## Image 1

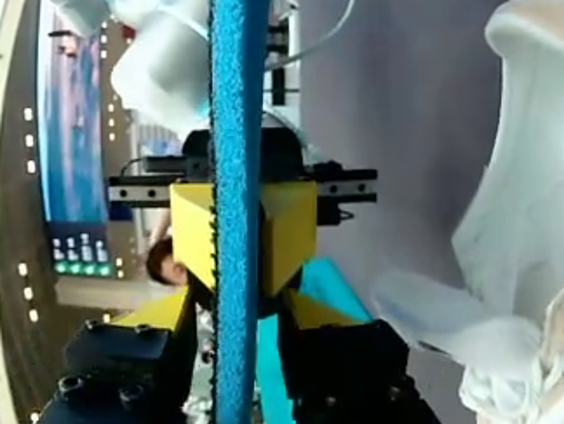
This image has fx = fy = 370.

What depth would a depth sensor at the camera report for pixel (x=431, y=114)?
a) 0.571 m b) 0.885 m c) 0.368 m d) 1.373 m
c
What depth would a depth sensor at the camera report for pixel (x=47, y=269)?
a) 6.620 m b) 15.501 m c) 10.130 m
a
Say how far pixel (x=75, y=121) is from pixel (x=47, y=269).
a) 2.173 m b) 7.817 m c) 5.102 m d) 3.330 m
d
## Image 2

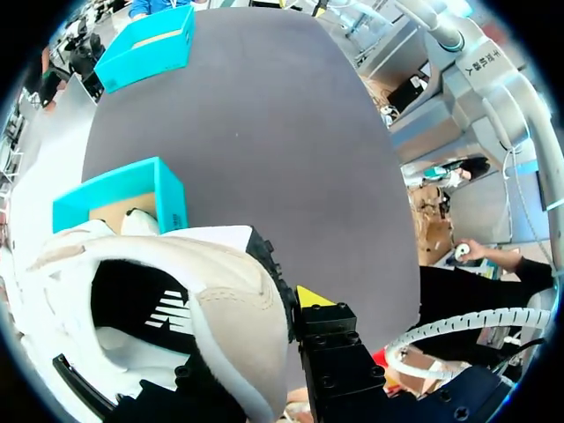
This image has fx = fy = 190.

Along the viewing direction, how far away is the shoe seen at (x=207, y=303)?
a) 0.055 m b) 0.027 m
a
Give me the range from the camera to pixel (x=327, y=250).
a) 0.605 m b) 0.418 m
b
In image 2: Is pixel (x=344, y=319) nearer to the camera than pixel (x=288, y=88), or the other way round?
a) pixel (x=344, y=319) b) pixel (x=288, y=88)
a
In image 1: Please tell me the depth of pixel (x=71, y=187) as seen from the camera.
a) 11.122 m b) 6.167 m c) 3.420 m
b
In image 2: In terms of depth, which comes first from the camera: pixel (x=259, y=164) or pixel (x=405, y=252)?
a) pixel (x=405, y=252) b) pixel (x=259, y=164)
b
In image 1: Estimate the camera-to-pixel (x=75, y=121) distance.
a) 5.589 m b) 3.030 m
a
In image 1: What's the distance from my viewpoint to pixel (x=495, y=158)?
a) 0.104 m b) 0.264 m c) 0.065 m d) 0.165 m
d
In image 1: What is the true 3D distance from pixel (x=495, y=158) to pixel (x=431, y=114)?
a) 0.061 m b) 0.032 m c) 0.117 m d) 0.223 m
d
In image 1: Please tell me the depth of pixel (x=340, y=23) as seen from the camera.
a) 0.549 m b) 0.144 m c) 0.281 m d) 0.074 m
a
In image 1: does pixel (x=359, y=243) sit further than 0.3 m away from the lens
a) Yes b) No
a
